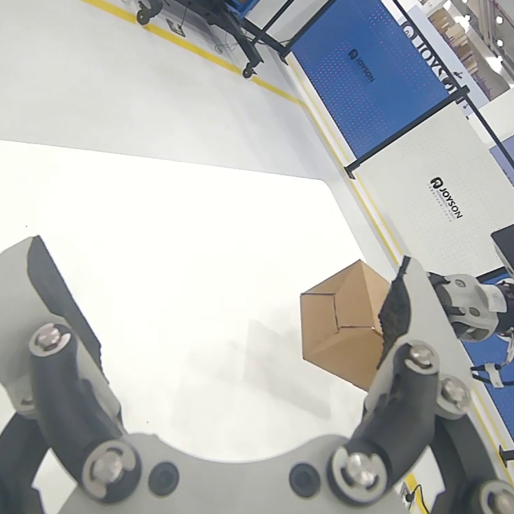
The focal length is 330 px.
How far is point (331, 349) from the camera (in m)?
0.314
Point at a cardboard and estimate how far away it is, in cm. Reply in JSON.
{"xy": [341, 335], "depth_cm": 30.5}
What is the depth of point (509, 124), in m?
3.922
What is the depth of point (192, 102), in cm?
185.6
